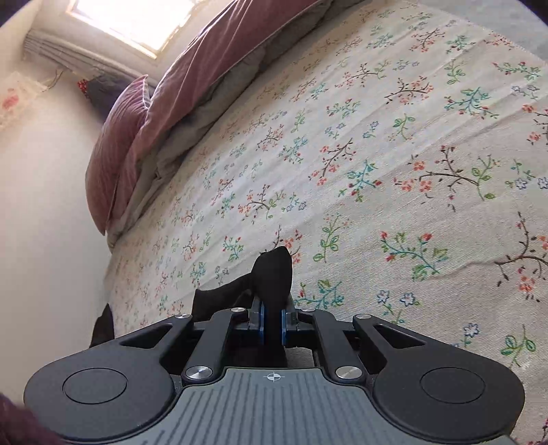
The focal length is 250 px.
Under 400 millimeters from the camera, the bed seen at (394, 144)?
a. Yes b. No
a
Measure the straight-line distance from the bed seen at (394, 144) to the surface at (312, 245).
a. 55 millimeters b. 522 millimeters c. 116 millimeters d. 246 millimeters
c
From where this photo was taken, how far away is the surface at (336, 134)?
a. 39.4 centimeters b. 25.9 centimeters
b
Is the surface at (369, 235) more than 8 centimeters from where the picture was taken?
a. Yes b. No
a
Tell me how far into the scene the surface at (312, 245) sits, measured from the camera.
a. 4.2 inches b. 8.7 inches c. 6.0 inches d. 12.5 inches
b
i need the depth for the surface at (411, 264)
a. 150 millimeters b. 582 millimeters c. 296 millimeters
a
